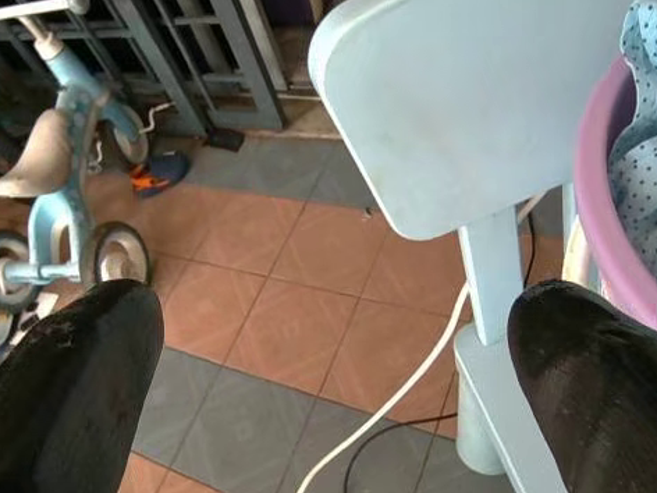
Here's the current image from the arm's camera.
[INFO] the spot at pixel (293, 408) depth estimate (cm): 89.3
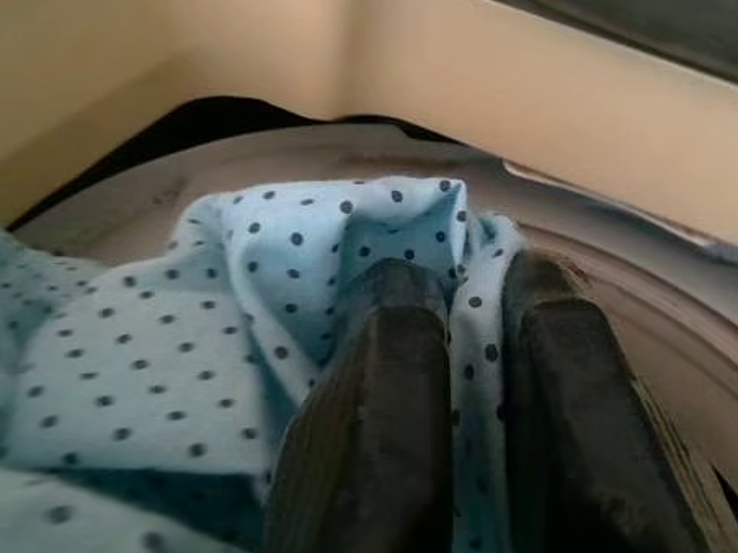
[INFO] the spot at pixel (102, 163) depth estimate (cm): 24.8
